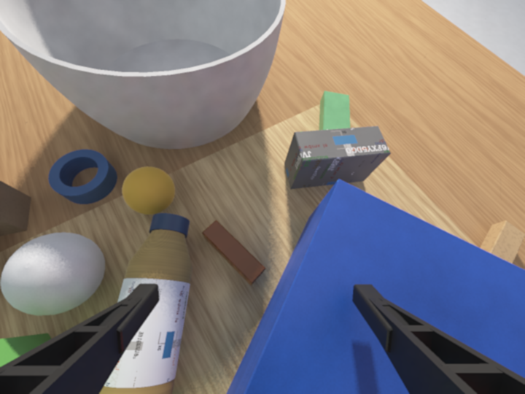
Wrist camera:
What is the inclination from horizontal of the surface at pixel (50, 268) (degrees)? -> 23
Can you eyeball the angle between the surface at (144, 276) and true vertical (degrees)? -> 83
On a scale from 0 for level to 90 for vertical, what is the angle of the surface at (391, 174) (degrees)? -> 0
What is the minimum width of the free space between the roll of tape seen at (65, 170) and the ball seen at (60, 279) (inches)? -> 1.6
